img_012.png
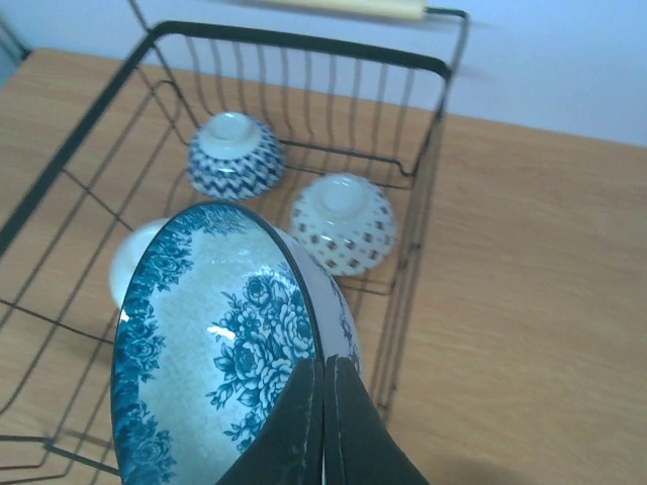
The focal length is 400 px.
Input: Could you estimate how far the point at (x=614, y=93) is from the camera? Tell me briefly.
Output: Looks like 0.442 m.
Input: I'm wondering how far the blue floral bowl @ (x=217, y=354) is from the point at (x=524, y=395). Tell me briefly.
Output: Looks like 0.323 m.
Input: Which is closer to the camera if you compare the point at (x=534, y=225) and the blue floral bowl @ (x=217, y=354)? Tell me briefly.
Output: Going with the blue floral bowl @ (x=217, y=354).
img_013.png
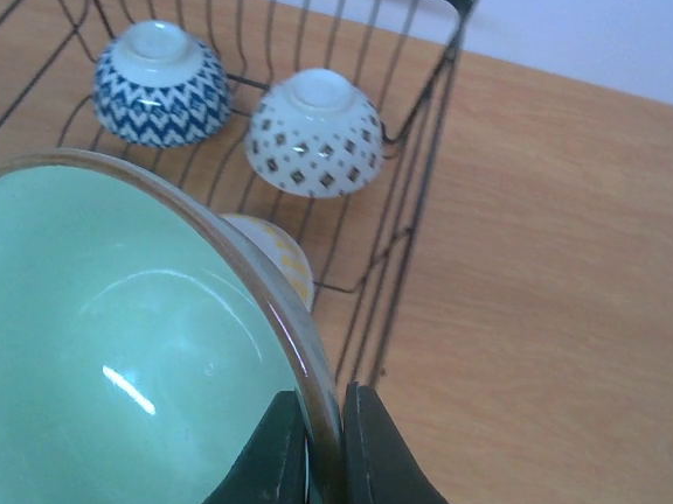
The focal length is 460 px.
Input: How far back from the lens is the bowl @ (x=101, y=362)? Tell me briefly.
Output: Maybe 0.132 m.
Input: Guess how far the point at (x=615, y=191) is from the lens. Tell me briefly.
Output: Somewhere near 0.451 m.
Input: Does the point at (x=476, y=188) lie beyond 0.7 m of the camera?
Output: nope
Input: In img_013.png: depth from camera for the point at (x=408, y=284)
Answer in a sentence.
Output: That's 0.384 m.
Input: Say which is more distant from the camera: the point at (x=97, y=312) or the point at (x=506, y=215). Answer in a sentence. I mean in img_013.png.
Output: It's the point at (x=506, y=215).
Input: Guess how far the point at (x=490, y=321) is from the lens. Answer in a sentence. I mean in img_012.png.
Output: The depth is 0.402 m.
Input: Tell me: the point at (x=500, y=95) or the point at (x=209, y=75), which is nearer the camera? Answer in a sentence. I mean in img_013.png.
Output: That would be the point at (x=209, y=75).
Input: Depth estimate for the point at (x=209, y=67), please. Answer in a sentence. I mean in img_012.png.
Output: Its depth is about 0.586 m.
